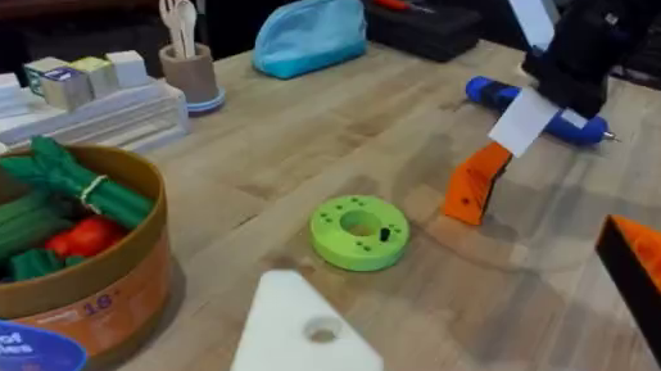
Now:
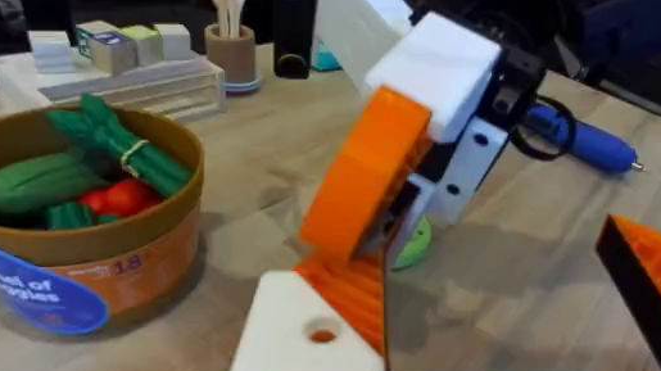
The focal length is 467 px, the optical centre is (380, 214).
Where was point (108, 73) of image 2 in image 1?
[64, 110]
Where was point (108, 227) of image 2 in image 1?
[74, 270]
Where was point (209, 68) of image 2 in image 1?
[168, 91]
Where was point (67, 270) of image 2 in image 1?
[35, 319]
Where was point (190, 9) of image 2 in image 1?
[153, 29]
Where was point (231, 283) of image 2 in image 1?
[212, 307]
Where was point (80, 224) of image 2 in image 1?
[45, 270]
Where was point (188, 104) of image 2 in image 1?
[151, 130]
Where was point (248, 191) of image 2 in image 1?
[221, 211]
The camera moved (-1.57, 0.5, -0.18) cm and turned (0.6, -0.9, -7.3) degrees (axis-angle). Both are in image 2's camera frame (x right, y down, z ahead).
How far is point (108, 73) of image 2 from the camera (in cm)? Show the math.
Same point in image 1: (64, 110)
Lens distortion: small
Without the rotation = (64, 110) rotated by (-0.6, 0.9, 7.3) degrees = (91, 78)
Shift in x = 91 − 108 = -17 px
Pixels from centre = 91 − 380 = -289 px
Depth = (focal length × move right − pixels from centre × move ahead) ÷ shift = (467 × (-1.57) − (-289) × (-0.18)) ÷ (-17) = (-733.19 − 52.02) ÷ (-17) = -785.21 ÷ (-17) = 46.2 cm
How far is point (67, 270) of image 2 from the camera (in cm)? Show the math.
Same point in image 1: (35, 319)
Lens distortion: small
Without the rotation = (35, 319) rotated by (-0.6, 0.9, 7.3) degrees = (35, 279)
Shift in x = 35 − 67 = -32 px
Pixels from centre = 35 − 380 = -345 px
Depth = (focal length × move right − pixels from centre × move ahead) ÷ shift = (467 × (-1.57) − (-345) × (-0.18)) ÷ (-32) = (-733.19 − 62.1) ÷ (-32) = -795.29 ÷ (-32) = 24.9 cm
